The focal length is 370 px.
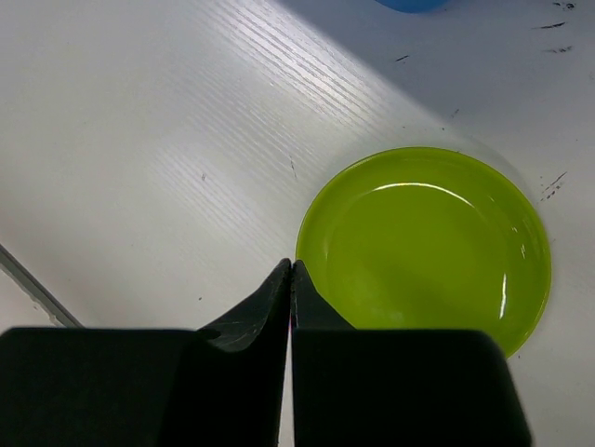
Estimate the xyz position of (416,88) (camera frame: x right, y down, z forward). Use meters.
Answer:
(0.068, -0.081, 0.223)

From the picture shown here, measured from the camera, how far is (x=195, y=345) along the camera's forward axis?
36 millimetres

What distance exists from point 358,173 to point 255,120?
85mm

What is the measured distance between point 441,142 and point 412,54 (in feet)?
0.18

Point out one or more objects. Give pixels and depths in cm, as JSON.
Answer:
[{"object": "plate", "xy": [428, 247], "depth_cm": 23.3}]

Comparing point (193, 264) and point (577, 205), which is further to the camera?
point (193, 264)

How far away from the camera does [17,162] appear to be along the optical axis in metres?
0.33

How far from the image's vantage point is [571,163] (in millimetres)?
205

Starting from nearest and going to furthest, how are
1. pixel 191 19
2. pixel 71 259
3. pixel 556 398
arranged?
pixel 556 398, pixel 191 19, pixel 71 259

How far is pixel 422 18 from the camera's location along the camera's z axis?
215 mm

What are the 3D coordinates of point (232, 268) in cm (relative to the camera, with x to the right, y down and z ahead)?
(-5.6, 3.7, 28.1)

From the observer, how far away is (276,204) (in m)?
0.26

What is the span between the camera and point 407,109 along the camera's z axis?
22.6cm

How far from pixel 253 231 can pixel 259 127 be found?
75 millimetres

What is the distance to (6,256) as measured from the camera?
352 mm

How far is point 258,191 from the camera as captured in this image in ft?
0.87

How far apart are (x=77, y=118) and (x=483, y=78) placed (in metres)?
0.31

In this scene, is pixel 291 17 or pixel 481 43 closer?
pixel 481 43
